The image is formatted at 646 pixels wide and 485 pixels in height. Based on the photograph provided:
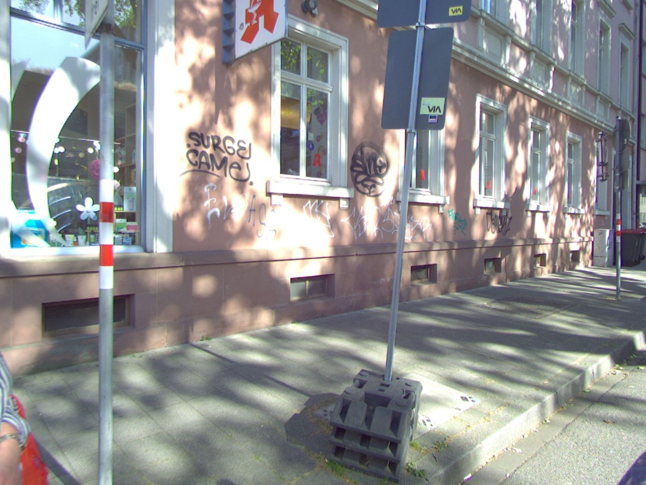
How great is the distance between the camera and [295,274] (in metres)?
5.56

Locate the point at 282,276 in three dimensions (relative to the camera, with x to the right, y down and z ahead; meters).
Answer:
(-0.50, 0.39, 5.39)

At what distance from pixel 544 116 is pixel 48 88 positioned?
10.7m

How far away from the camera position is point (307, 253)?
564cm

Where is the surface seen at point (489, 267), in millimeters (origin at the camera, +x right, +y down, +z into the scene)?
(3383, 489, 9476)

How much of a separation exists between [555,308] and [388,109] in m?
5.36

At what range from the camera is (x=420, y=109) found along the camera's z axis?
299cm

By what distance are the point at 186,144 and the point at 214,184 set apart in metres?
0.50

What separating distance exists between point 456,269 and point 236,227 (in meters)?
4.71

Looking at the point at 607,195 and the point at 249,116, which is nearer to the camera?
the point at 249,116

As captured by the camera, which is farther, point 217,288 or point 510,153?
point 510,153

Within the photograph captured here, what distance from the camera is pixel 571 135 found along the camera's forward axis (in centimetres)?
1257

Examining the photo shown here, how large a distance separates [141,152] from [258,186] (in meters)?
1.35

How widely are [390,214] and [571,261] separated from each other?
773 centimetres

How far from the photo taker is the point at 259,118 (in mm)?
5149

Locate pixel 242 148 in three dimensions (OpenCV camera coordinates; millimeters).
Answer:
(-899, -1007, 4946)

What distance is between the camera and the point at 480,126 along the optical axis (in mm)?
8859

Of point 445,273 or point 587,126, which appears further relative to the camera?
point 587,126

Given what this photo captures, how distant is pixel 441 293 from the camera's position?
7.80 metres

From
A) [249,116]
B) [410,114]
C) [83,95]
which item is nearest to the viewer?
[410,114]

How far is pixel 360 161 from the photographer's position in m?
6.37

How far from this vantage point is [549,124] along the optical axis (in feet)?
37.1

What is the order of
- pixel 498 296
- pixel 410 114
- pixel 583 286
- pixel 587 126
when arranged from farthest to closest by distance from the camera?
pixel 587 126 → pixel 583 286 → pixel 498 296 → pixel 410 114
